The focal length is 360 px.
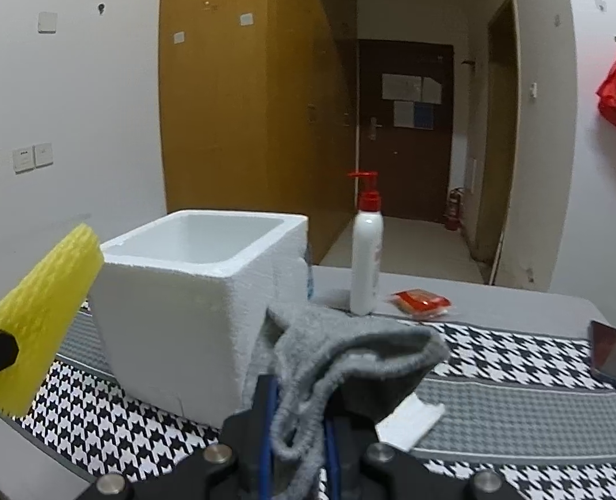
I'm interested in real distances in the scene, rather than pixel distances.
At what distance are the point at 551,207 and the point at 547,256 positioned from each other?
0.709ft

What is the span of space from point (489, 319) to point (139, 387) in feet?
1.58

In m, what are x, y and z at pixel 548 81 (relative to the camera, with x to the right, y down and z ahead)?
(1.112, -0.829, 1.228)

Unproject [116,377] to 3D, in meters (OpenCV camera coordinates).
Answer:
(-0.205, 0.131, 0.318)

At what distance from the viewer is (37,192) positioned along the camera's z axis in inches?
38.44

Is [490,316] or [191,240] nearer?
[191,240]

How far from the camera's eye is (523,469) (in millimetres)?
229

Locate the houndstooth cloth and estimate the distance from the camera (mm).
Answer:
(556, 364), 366 mm

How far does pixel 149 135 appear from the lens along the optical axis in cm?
154.7

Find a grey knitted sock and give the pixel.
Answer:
(331, 364)

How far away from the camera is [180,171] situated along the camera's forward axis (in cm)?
166.4

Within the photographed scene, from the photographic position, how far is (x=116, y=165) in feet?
4.46

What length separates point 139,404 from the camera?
316mm

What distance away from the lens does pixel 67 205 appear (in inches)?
44.20

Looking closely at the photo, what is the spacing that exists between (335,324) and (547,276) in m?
1.54

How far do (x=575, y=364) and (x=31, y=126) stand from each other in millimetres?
1556

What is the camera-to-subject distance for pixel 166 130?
1.61 m

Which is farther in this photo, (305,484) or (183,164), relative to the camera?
(183,164)
